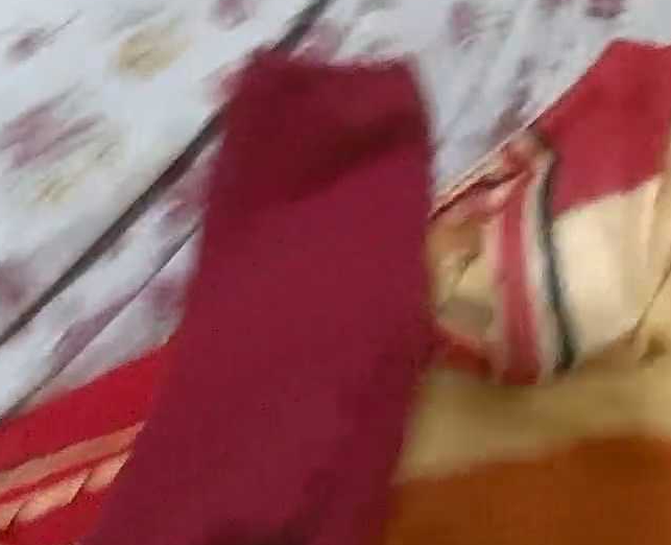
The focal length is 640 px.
Estimate, in the real 3D scene, the distance from pixel (458, 10) to pixel (73, 39). Reply in plain English.
Answer:
approx 16.4 centimeters
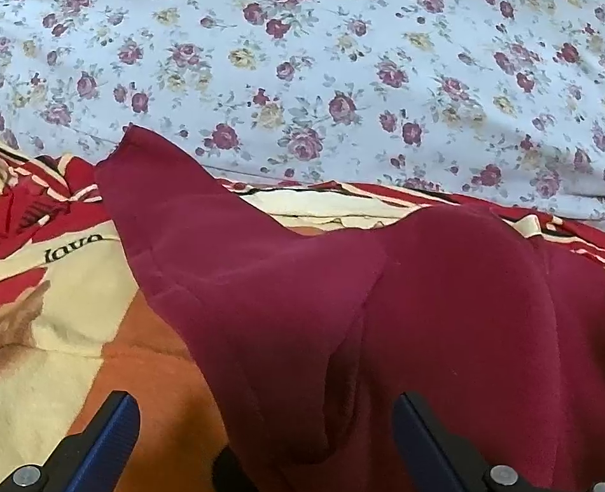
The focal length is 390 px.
Estimate, in the real 3D scene, the distance from pixel (319, 25) to pixel (425, 18). Reply in plain English.
Answer:
approx 11.3 centimeters
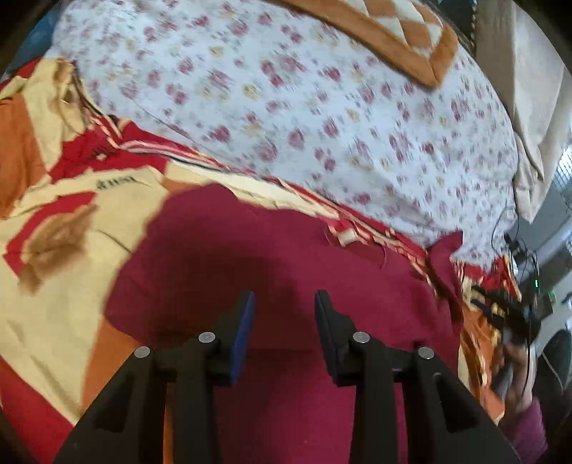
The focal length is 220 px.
Estimate, in the real 3D scene, the distance from pixel (344, 56) to pixel (432, 251). Reply in plain English.
Answer:
approx 45.1 centimeters
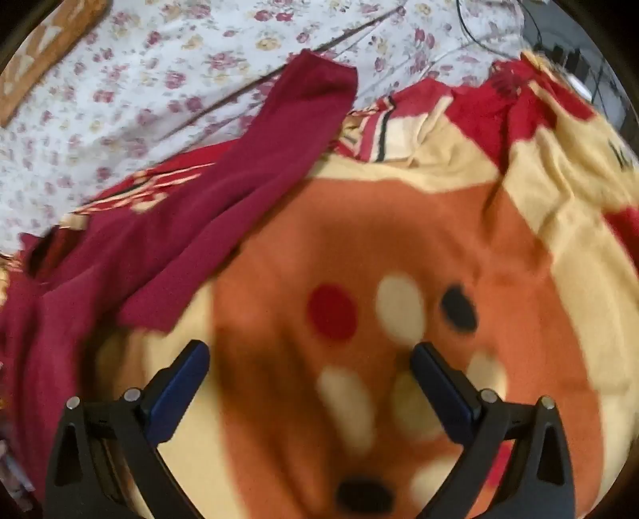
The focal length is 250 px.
Estimate, in the real 3D scene, the distance from pixel (276, 434) to pixel (494, 240). Reply in plain English.
Answer:
approx 17.3 centimeters
